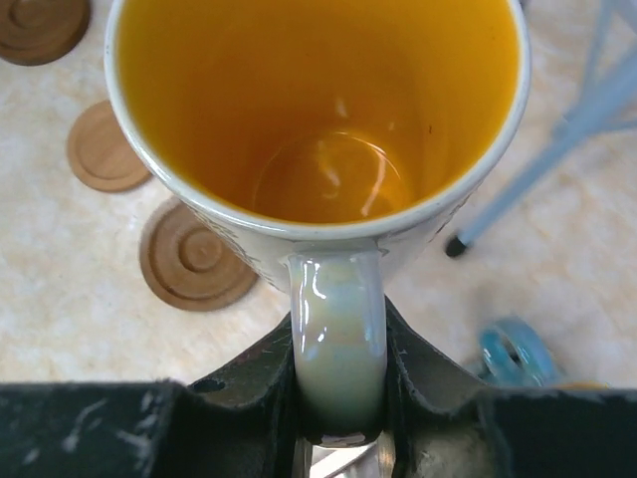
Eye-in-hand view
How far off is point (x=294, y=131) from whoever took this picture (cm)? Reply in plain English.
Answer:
Approximately 17.2 cm.
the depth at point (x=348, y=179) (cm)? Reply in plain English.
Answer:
Roughly 17.2 cm from the viewpoint.
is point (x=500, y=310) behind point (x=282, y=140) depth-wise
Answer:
yes
